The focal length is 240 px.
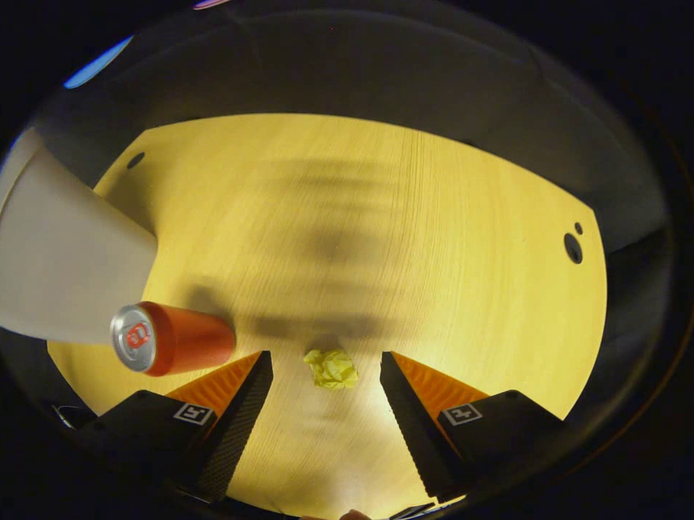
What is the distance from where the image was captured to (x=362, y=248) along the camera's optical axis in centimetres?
26.8

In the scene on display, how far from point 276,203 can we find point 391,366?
0.250 m

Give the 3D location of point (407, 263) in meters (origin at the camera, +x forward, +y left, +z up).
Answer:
(0.264, -0.070, -0.005)

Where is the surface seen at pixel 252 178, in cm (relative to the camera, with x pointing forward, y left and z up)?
(29.3, 13.1, 13.3)

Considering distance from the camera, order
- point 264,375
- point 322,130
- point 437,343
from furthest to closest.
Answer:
point 322,130, point 437,343, point 264,375

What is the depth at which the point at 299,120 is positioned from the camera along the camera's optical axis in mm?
337

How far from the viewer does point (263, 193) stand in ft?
0.938

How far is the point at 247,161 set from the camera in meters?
0.305

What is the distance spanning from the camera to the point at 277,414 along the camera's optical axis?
0.207 m

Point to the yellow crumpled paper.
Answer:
(331, 368)

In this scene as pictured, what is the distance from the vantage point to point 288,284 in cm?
25.3

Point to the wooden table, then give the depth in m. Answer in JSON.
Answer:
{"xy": [373, 238], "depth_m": 0.272}

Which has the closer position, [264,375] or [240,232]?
[264,375]

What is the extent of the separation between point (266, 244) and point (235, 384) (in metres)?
0.200

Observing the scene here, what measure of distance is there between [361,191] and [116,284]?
0.359 metres

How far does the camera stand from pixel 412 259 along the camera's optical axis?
0.873ft

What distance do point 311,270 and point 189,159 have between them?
1.094ft

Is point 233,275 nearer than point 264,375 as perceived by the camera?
No

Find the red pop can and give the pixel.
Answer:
(170, 338)

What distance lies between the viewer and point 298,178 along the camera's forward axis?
0.295m
